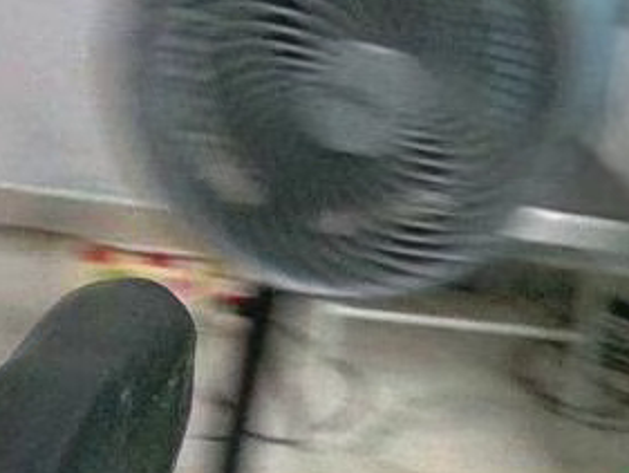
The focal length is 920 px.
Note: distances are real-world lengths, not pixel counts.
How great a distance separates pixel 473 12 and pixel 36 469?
47.2 cm

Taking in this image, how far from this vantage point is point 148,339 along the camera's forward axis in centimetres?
8.6

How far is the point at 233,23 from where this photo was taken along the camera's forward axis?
0.493 meters

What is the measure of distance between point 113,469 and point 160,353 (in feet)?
0.046

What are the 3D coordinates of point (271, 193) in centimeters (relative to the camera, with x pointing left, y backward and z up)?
(2.3, -53.9, 2.4)

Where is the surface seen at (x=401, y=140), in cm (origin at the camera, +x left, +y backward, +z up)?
(-5.0, -52.3, 5.4)

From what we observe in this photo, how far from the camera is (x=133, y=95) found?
51.0 cm

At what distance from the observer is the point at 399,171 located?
53.5cm

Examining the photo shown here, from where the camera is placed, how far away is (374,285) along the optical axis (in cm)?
55.8

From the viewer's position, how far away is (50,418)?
71 millimetres

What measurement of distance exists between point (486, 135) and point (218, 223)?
163mm

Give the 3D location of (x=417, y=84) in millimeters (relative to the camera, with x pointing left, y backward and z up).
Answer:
(-58, -512, 84)

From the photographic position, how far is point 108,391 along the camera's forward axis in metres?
0.076

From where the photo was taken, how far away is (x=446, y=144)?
531mm

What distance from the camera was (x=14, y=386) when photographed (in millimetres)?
76
